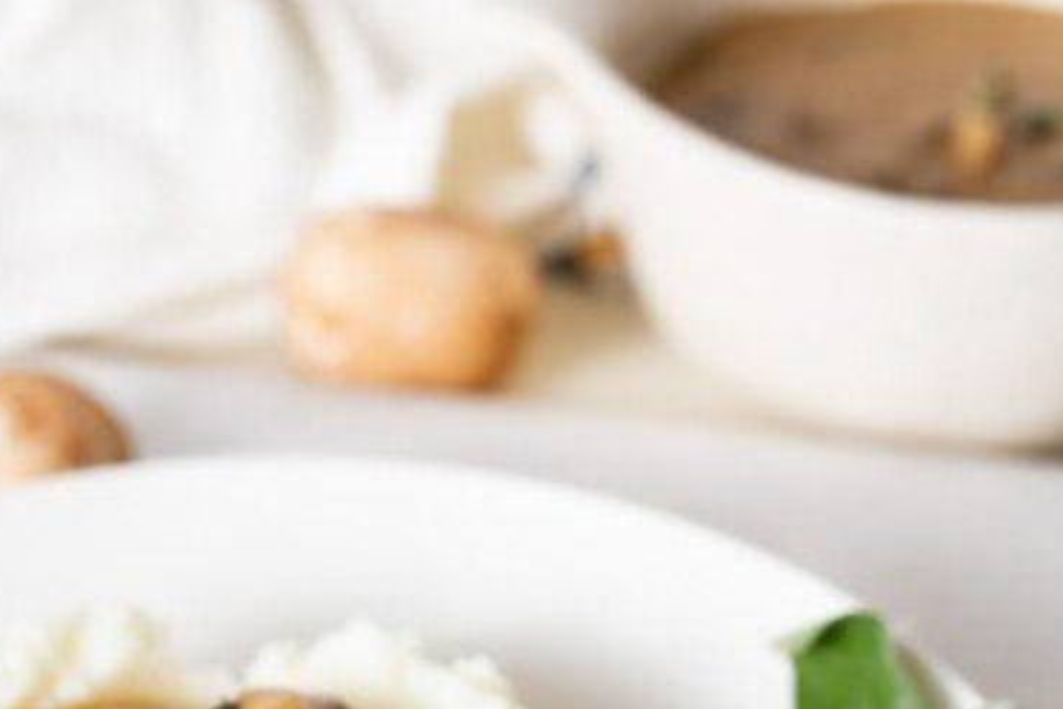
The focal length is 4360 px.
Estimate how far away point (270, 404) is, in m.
0.877
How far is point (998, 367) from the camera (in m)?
0.814
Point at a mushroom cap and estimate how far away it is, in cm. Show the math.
Position in the image: (407, 301)
Edges: (284, 298), (535, 304)
Size in the image = √((535 - 284)² + (304 - 298)²) = 251 px
Real size ≈ 5.0 cm
Distance = focal length · real size / size in the image = 4360 · 5.0 / 251 = 86.9 cm
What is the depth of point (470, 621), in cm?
75.5
